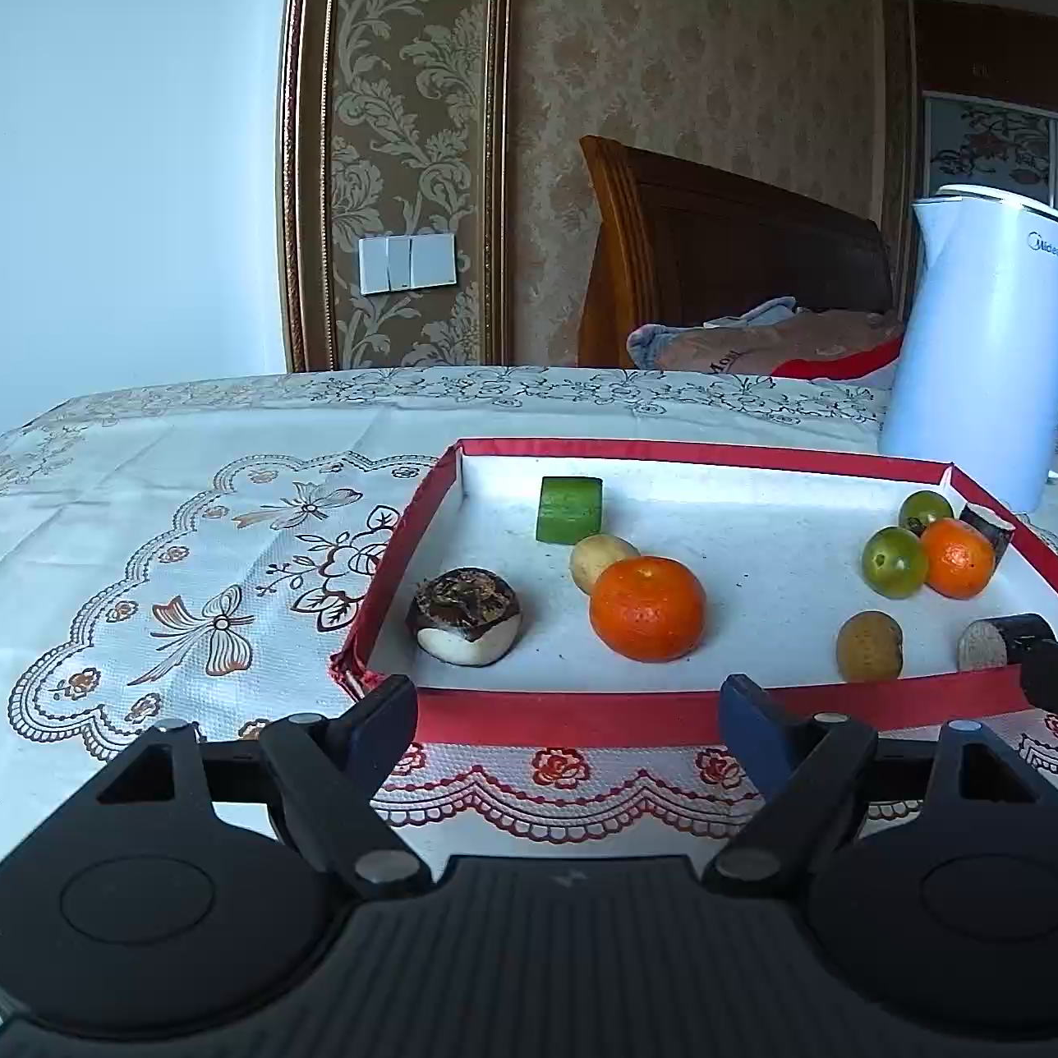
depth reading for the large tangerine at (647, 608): 21.8 cm
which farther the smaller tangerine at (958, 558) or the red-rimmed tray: the smaller tangerine
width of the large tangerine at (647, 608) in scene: 4.3 cm
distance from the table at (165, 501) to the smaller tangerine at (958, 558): 45.9 cm
